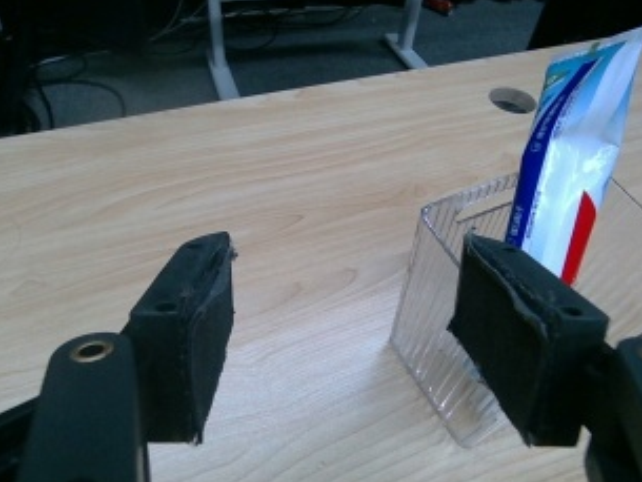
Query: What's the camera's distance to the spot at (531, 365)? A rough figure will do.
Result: Approximately 74 mm.
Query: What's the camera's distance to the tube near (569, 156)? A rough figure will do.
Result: Approximately 219 mm.
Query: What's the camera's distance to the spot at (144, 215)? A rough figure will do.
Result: Approximately 349 mm.
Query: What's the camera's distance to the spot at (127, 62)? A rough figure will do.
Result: Approximately 1645 mm.
